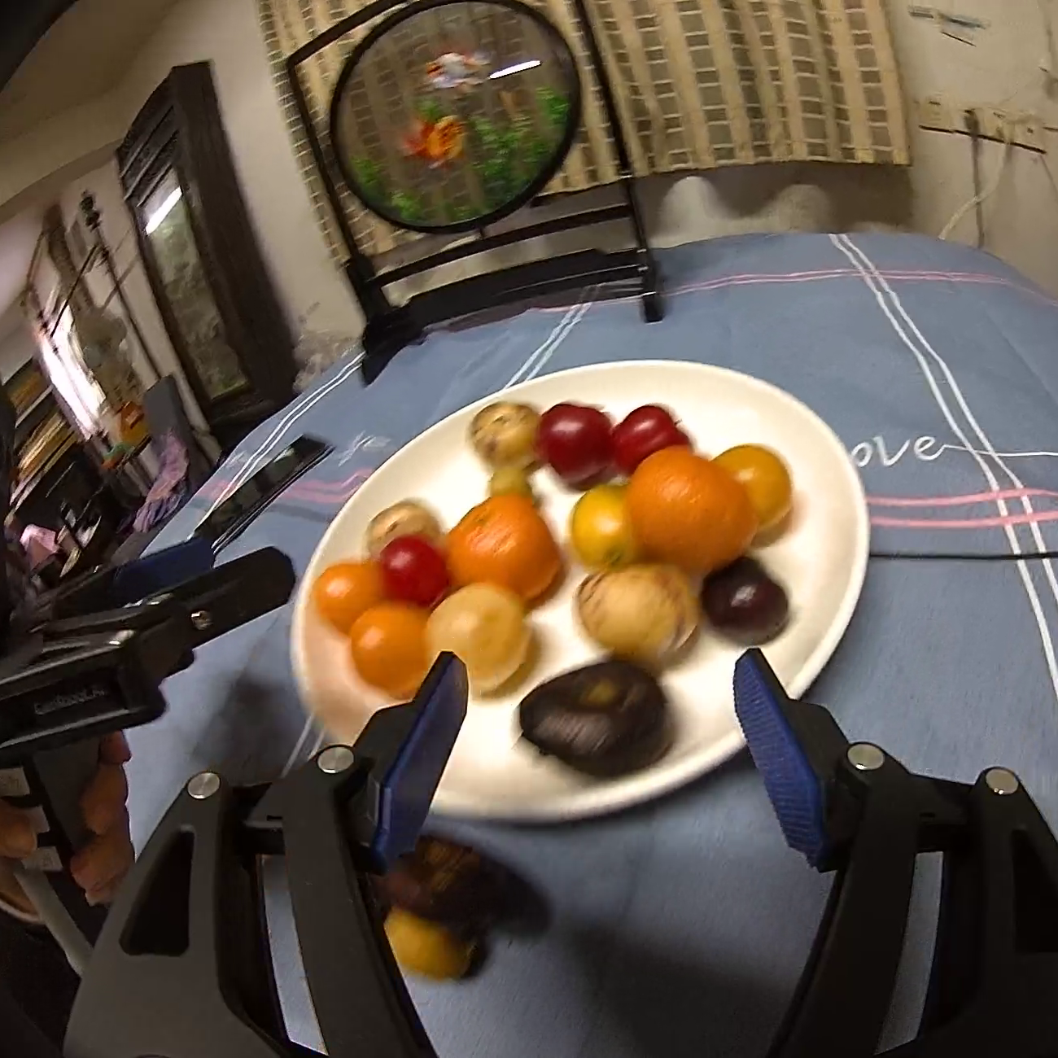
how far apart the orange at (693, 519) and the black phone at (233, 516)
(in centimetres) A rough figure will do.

41

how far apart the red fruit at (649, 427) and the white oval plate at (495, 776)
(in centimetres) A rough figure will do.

16

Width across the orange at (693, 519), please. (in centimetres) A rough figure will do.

4

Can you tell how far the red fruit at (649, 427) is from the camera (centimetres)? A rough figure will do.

22

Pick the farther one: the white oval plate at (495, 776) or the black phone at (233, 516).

black phone

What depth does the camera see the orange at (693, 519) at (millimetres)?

150

